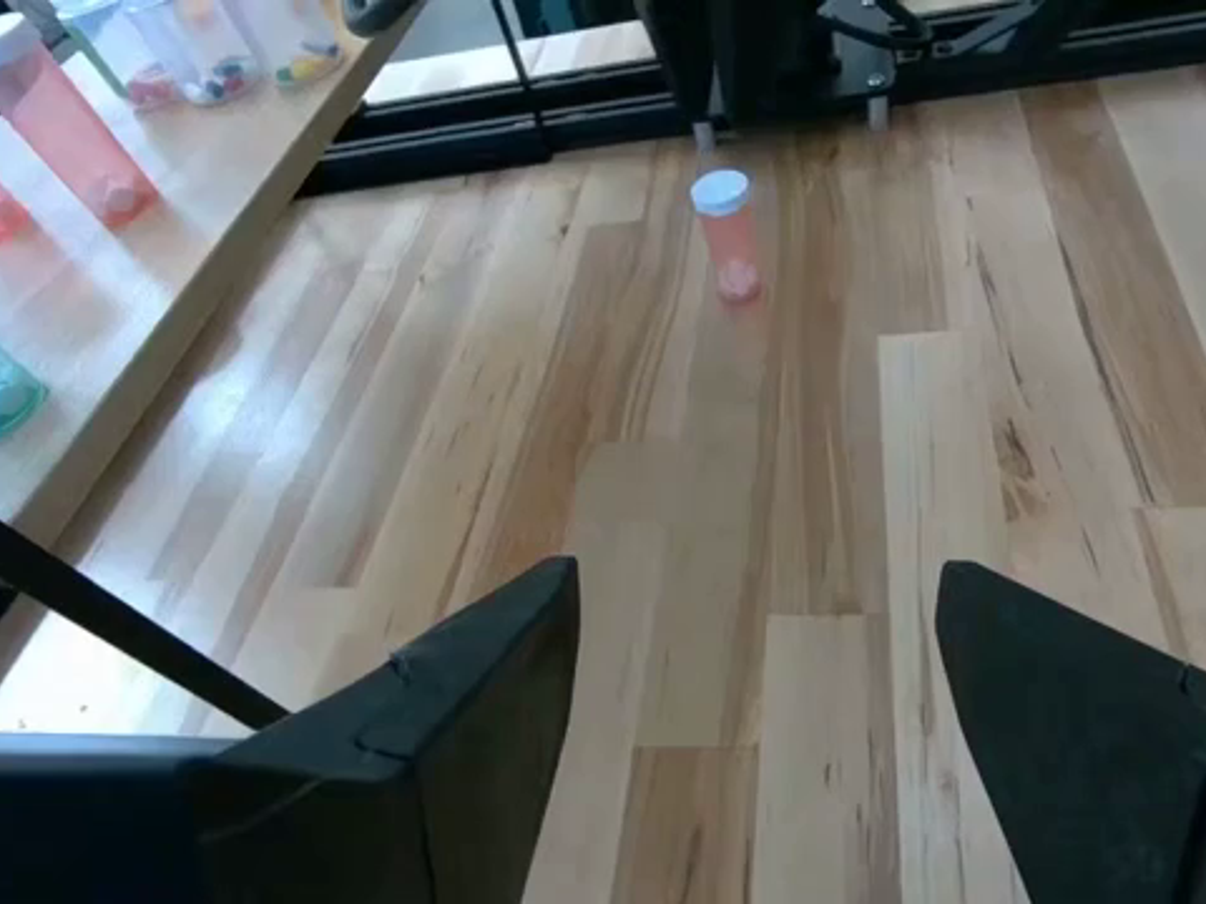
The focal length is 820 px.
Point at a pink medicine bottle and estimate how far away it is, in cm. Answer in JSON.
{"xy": [722, 192], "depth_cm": 36.7}
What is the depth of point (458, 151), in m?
0.544
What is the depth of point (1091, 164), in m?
0.420
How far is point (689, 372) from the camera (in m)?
0.385
